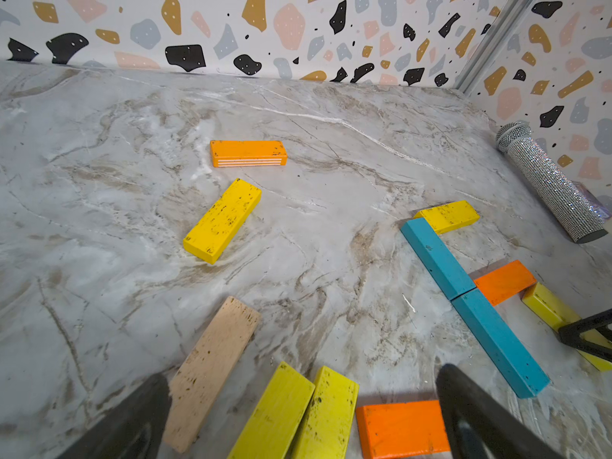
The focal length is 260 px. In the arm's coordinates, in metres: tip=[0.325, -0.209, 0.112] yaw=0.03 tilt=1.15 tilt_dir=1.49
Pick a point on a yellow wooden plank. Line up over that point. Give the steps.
Yellow wooden plank: pixel (266, 437)
Where the gripper would land: (260, 415)
Gap right in the image ≈ 0.005 m
Gap up in the image ≈ -0.011 m
Image right, in the arm's axes = (cos(yaw), sin(yaw)) = (cos(0.03), sin(0.03)) = (1.000, 0.030)
Image up, in the arm's axes = (-sin(yaw), cos(yaw)) = (-0.030, 1.000)
Move = gap right × image right + gap up × image up = 0.005 × (1.000, 0.030) + (-0.011) × (-0.030, 1.000) = (0.005, -0.011) m
New position = tip + move = (0.325, -0.209) + (0.005, -0.011) = (0.330, -0.220) m
Distance to move = √(0.005² + (-0.011)²) = 0.012 m
Lined up before moving (within 0.02 m)? 0.012 < 0.02, so yes
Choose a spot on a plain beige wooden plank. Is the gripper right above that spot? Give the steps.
Plain beige wooden plank: pixel (197, 384)
Where the gripper would land: (260, 415)
Gap right in the image ≈ -0.042 m
Gap up in the image ≈ 0.014 m
Image right, in the arm's axes = (cos(yaw), sin(yaw)) = (cos(0.03), sin(0.03)) = (1.000, 0.030)
Image up, in the arm's axes = (-sin(yaw), cos(yaw)) = (-0.030, 1.000)
Move = gap right × image right + gap up × image up = -0.042 × (1.000, 0.030) + 0.014 × (-0.030, 1.000) = (-0.042, 0.013) m
New position = tip + move = (0.325, -0.209) + (-0.042, 0.013) = (0.283, -0.196) m
Distance to move = √((-0.042)² + 0.013²) = 0.044 m
Lined up (within 0.02 m)? 0.044 ≥ 0.02, so no
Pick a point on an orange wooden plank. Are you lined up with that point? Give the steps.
Orange wooden plank: pixel (500, 284)
Where the gripper would land: (260, 415)
Gap right in the image ≈ 0.249 m
Gap up in the image ≈ 0.115 m
Image right, in the arm's axes = (cos(yaw), sin(yaw)) = (cos(0.03), sin(0.03)) = (1.000, 0.030)
Image up, in the arm's axes = (-sin(yaw), cos(yaw)) = (-0.030, 1.000)
Move = gap right × image right + gap up × image up = 0.249 × (1.000, 0.030) + 0.115 × (-0.030, 1.000) = (0.246, 0.122) m
New position = tip + move = (0.325, -0.209) + (0.246, 0.122) = (0.571, -0.087) m
Distance to move = √(0.246² + 0.122²) = 0.275 m
Lined up (within 0.02 m)? 0.275 ≥ 0.02, so no
